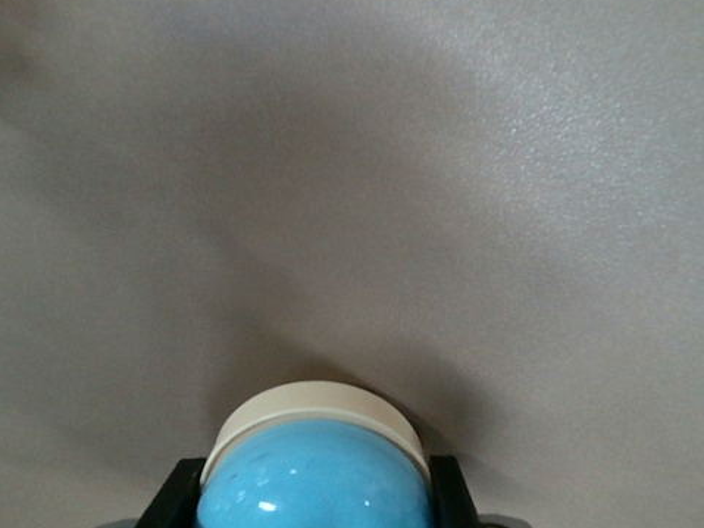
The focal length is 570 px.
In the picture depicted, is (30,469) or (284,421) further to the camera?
(30,469)

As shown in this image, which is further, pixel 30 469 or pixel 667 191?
pixel 30 469

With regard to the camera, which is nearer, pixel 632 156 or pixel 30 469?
pixel 632 156

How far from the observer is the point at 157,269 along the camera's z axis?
143 millimetres

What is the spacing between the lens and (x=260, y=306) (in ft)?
0.47

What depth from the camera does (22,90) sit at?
0.439ft

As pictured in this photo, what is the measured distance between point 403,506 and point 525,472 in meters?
0.05

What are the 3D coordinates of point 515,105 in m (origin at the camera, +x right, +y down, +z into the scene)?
(0.037, -0.036, 0.130)

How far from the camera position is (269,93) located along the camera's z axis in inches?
5.18

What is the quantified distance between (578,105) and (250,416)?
0.11 metres

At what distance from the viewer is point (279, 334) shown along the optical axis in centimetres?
14.6

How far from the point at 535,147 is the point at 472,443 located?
7.8cm

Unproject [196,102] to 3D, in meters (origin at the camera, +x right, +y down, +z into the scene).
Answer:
(-0.036, -0.038, 0.133)

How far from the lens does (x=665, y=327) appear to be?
0.14 metres

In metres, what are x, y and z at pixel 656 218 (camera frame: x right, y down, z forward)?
(0.073, -0.011, 0.135)

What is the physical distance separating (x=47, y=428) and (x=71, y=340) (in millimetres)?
28

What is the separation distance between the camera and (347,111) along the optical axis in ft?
0.43

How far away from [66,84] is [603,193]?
0.13 meters

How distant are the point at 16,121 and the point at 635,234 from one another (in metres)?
0.15

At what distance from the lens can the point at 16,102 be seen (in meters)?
0.13

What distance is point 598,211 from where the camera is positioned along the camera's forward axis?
13.5 cm
